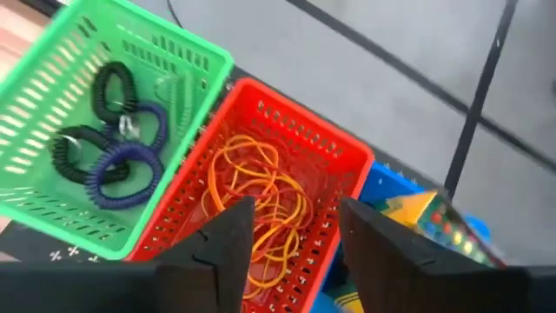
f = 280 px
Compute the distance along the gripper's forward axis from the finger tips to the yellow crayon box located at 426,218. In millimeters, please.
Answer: 43 millimeters.
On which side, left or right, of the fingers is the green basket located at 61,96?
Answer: Left.
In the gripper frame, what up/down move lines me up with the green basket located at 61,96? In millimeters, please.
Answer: 27 millimeters up.
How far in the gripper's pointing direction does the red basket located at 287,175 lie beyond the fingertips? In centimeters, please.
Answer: 11.8 centimeters.
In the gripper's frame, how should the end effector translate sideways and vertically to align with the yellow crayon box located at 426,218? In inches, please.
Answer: 3.0 inches right / 1.3 inches down.
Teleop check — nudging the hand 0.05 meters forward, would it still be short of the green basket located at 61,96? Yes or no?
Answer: Yes.
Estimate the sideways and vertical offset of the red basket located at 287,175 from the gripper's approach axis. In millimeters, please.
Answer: 1 millimeter left / 40 millimeters down.
